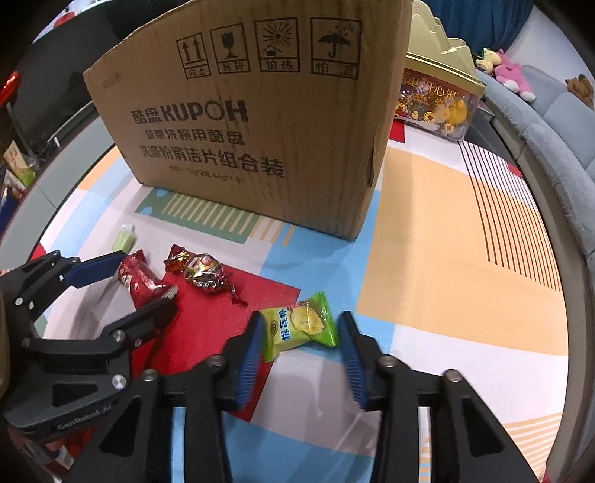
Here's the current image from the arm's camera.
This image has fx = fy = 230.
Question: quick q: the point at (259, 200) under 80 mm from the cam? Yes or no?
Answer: no

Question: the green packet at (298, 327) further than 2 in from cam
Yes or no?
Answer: yes

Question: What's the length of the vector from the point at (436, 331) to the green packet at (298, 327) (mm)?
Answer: Best guess: 87 mm.

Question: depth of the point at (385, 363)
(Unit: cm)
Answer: Roughly 7.5 cm from the viewpoint.

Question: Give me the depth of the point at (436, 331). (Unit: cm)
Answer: 12.0 cm.

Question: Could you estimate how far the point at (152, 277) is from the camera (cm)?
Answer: 12.7 cm from the camera.

